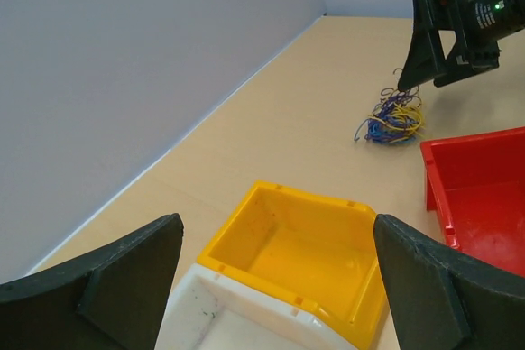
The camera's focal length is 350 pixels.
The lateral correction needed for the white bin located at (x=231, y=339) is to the left.
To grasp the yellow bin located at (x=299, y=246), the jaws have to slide right.
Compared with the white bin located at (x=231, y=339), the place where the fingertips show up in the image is higher.
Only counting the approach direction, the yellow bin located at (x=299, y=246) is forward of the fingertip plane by 128 mm.
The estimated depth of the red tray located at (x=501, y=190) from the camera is 406 mm.
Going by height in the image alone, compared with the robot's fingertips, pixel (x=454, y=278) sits lower.
